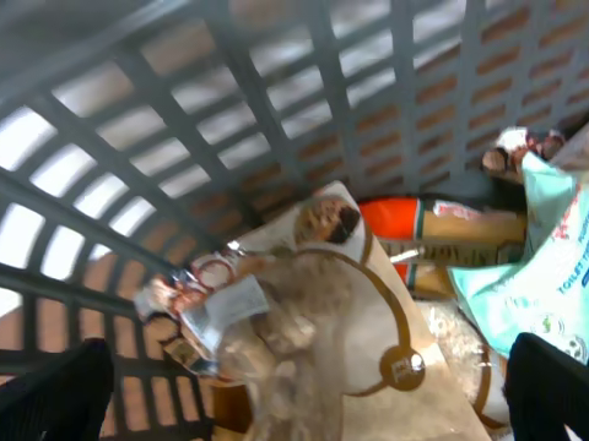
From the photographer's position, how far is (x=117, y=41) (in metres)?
0.13

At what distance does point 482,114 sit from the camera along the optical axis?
249 millimetres

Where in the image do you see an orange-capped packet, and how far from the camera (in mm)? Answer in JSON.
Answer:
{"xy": [392, 218], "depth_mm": 264}

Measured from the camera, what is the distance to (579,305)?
0.19m

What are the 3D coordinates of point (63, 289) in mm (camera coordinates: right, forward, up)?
(-105, 177, -32)

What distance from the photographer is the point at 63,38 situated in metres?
0.13

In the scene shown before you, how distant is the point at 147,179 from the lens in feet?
0.62

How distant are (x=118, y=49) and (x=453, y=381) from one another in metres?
0.22

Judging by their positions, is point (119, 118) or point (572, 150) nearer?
point (119, 118)

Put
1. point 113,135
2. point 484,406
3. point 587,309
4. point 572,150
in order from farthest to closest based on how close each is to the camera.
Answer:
point 572,150, point 484,406, point 587,309, point 113,135

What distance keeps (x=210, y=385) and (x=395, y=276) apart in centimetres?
13.3

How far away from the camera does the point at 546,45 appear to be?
21.9 cm

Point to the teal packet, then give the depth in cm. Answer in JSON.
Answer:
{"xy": [557, 262], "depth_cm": 19.2}

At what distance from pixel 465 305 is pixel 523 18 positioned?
145 millimetres

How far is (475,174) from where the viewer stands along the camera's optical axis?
11.53 inches

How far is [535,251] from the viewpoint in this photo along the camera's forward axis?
200mm

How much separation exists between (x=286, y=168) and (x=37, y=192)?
0.396 ft

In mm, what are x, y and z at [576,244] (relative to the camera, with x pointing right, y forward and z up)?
(137, 196, -12)

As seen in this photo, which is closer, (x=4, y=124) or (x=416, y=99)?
(x=4, y=124)
